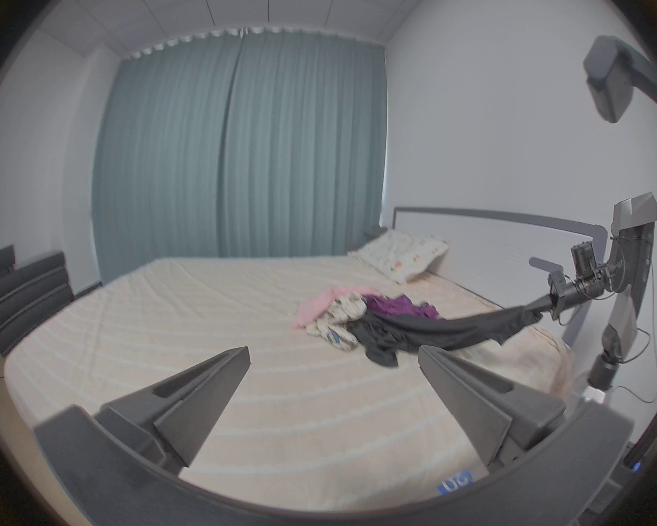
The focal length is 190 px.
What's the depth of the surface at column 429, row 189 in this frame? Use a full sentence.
The surface at column 429, row 189 lies at roughly 116.0 cm from the camera.
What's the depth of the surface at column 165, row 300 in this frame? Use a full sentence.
The surface at column 165, row 300 lies at roughly 64.9 cm from the camera.
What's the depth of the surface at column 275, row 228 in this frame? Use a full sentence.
The surface at column 275, row 228 lies at roughly 171.2 cm from the camera.
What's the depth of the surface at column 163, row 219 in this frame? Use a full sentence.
The surface at column 163, row 219 lies at roughly 143.7 cm from the camera.
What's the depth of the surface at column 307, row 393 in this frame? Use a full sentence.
The surface at column 307, row 393 lies at roughly 35.8 cm from the camera.
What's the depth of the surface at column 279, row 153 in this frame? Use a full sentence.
The surface at column 279, row 153 lies at roughly 153.4 cm from the camera.
